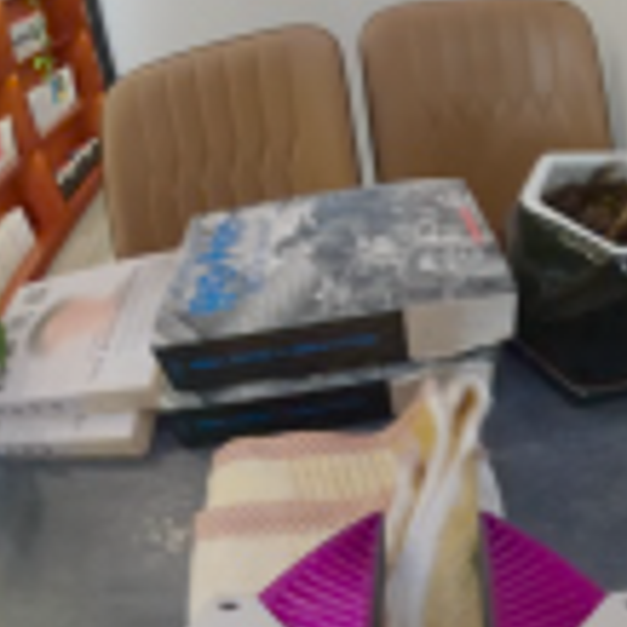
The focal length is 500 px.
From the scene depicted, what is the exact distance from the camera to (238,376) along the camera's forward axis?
28.8cm

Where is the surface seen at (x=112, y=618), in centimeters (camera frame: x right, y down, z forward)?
(-13.3, 17.8, 24.3)

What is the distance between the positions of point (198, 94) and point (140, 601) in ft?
2.230

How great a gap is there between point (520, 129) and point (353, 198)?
582 mm

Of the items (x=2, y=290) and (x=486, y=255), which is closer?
(x=486, y=255)

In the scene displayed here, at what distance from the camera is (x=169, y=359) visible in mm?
281

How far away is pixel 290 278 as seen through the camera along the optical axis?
0.293 meters

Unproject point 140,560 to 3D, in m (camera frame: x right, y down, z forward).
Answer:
(-0.114, 0.148, 0.270)

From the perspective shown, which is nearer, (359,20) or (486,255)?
(486,255)

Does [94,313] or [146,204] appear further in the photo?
[146,204]

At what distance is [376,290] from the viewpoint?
271 mm

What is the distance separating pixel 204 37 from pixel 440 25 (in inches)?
26.74

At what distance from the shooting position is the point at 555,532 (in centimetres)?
22.6

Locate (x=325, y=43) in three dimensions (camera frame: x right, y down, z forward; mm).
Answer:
(0, -387, 652)

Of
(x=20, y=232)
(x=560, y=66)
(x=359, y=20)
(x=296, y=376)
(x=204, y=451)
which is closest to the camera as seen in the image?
(x=296, y=376)

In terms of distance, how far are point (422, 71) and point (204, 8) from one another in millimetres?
680

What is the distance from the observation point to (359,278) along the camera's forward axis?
281mm

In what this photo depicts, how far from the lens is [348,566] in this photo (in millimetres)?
115

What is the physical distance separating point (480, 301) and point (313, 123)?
53.3 centimetres

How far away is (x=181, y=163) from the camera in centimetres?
76.2

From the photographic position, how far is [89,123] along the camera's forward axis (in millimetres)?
2801

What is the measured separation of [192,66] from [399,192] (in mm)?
519

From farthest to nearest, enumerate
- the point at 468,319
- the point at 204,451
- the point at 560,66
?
the point at 560,66 → the point at 204,451 → the point at 468,319
